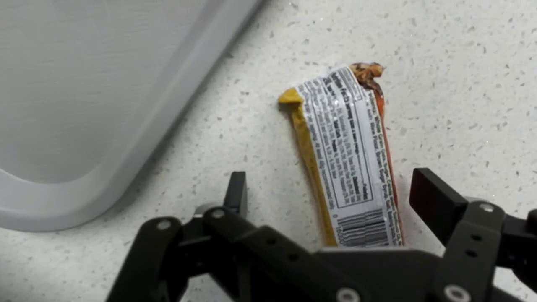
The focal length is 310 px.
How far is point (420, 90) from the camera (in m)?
0.163
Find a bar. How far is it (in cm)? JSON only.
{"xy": [348, 155], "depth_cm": 14.5}
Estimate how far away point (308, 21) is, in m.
0.150
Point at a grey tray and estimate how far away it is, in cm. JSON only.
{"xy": [84, 84], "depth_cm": 14.9}
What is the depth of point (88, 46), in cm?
14.4
